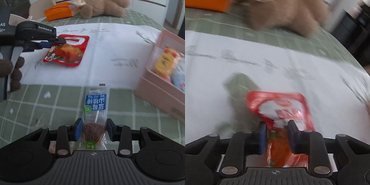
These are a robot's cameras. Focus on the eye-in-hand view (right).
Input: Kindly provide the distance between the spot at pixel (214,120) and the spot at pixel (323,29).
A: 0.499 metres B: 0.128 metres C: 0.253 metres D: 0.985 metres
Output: A
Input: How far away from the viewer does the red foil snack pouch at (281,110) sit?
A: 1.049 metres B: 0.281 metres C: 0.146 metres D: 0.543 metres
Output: C
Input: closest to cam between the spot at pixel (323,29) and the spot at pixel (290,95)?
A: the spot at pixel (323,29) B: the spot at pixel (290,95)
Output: B
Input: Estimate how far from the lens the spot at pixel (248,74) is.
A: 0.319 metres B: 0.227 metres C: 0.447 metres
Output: B
